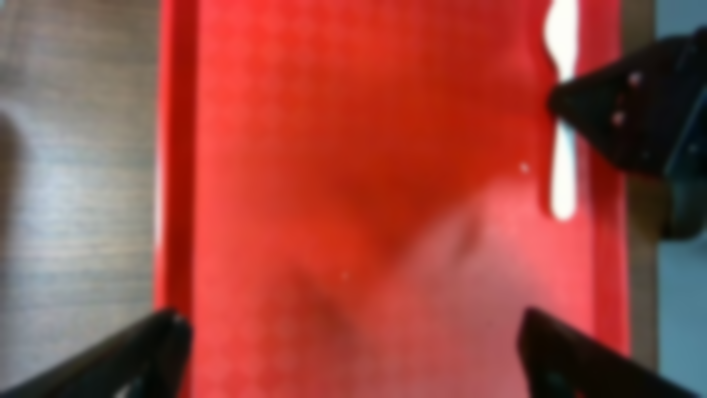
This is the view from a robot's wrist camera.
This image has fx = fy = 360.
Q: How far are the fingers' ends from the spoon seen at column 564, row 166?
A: about 0.217m
